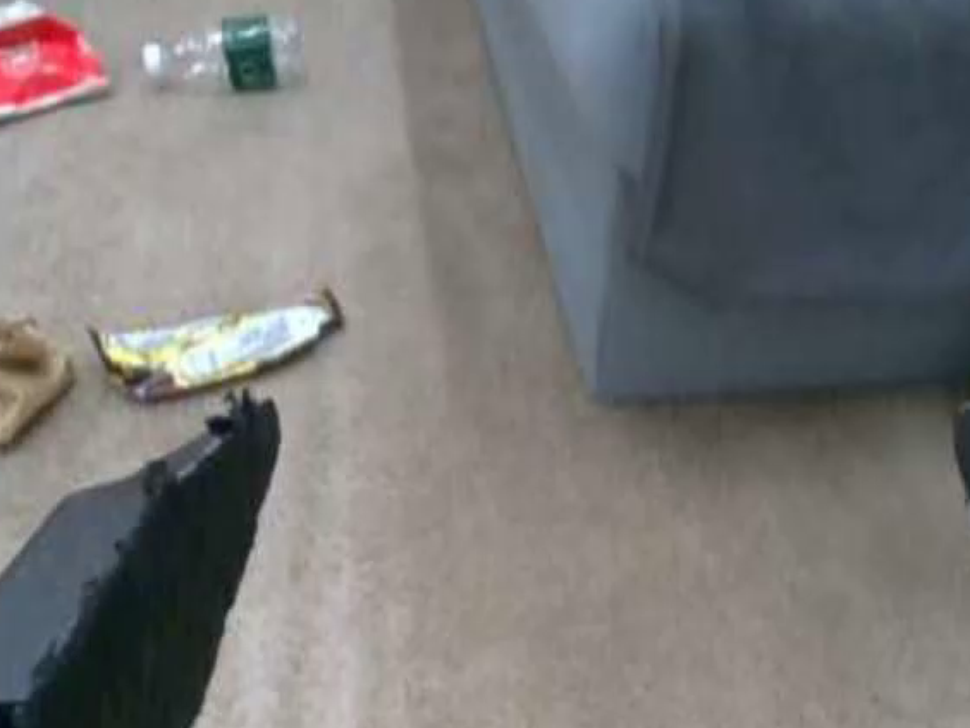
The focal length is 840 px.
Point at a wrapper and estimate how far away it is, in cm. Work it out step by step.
Location: (215, 345)
Opposite edges: (105, 368), (337, 328)
Apparent size = sqrt((337 - 105)^2 + (368 - 328)^2) = 235 px
Physical size: about 19.2 cm
Distance from the camera = focal length * physical size / apparent size = 840 * 19.2 / 235 = 68.6 cm
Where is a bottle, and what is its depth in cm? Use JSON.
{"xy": [227, 54], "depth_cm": 99.3}
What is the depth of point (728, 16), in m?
0.503
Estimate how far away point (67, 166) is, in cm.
88.8
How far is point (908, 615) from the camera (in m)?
0.631
